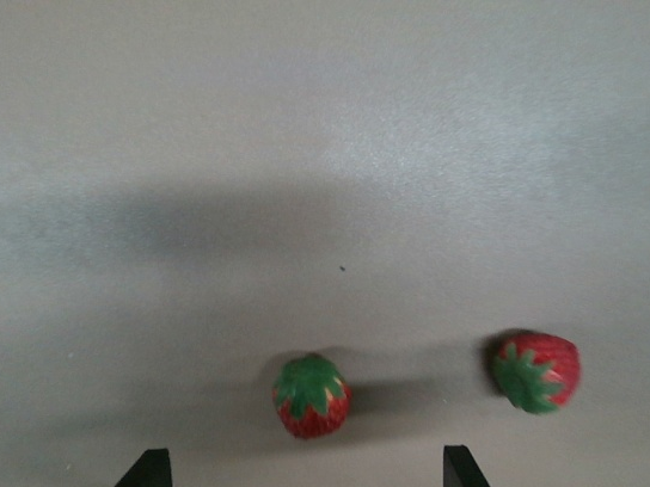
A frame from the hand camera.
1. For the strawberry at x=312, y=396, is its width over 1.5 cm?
Yes.
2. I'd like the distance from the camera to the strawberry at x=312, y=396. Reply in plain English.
The strawberry at x=312, y=396 appears at a camera distance of 17.5 cm.
